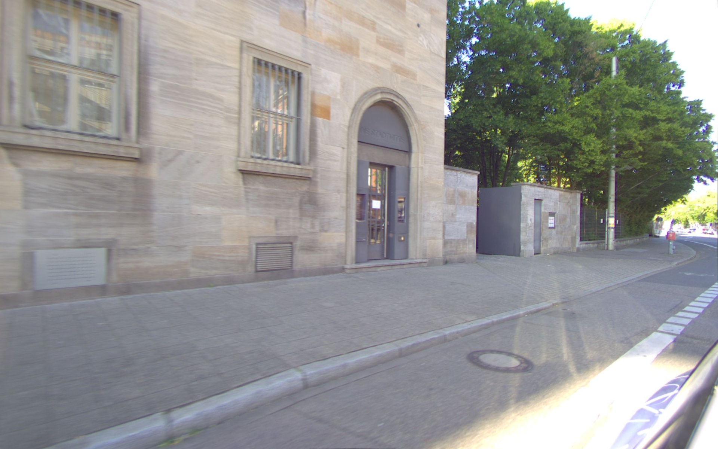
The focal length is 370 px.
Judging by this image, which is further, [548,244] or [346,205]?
[548,244]

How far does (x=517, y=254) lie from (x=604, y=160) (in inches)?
309

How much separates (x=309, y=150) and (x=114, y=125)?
361cm

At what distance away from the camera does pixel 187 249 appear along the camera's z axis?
6.57 metres

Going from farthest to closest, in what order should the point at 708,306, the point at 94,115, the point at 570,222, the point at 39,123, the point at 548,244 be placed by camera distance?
1. the point at 570,222
2. the point at 548,244
3. the point at 708,306
4. the point at 94,115
5. the point at 39,123

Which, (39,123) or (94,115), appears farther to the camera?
(94,115)

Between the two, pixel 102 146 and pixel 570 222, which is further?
pixel 570 222

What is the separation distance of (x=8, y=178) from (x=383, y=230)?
25.4ft

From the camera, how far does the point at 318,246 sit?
840cm

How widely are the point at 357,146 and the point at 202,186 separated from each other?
3824mm

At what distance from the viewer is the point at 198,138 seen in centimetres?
669

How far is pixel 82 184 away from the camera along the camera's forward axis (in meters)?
5.60

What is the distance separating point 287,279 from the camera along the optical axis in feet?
25.0

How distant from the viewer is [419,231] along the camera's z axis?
420 inches

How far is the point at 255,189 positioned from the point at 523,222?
506 inches

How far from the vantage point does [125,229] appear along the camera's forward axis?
595 centimetres

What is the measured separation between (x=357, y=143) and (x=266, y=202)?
9.22ft

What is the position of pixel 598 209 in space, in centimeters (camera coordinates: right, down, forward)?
(1533, -66, 2325)

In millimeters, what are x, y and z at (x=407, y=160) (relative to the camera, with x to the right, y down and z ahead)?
(1531, -1658, 10737)

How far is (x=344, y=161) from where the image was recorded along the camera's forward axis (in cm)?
890

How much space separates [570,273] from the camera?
10874mm

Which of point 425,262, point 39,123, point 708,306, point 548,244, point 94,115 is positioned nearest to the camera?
point 39,123

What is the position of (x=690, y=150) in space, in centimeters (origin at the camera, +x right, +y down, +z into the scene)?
(2105, -415, 2320)
